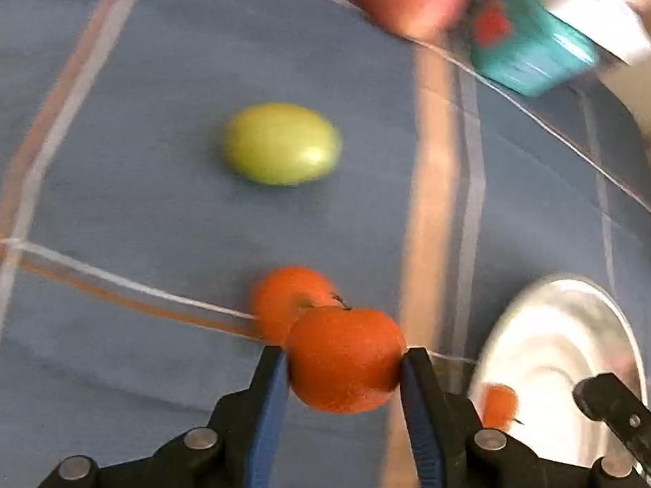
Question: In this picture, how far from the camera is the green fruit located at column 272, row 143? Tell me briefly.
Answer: The green fruit located at column 272, row 143 appears at a camera distance of 18.1 cm.

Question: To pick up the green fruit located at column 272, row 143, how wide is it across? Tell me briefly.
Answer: The breadth of the green fruit located at column 272, row 143 is about 3.7 cm.

